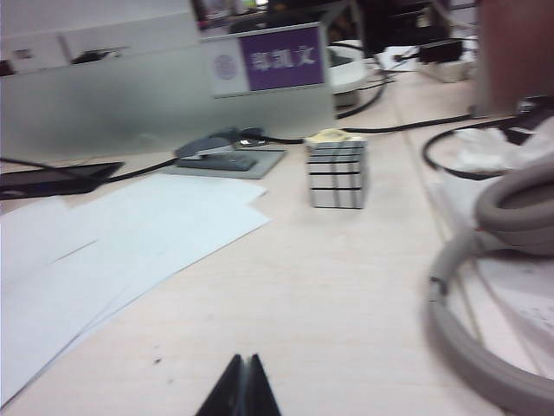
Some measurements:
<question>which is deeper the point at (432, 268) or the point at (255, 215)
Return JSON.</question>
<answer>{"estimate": "point at (255, 215)"}</answer>
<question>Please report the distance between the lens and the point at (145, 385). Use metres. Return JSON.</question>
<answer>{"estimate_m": 0.278}</answer>
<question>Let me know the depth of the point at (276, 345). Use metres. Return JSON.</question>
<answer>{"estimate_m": 0.290}</answer>
